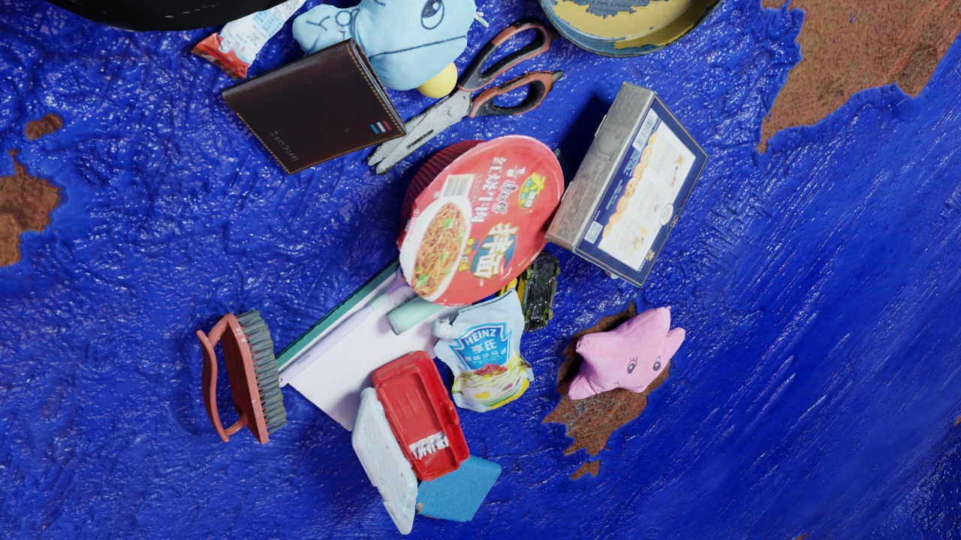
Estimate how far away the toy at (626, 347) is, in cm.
95.0
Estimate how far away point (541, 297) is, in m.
0.819
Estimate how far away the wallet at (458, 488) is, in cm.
95.8
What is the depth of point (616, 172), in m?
0.743
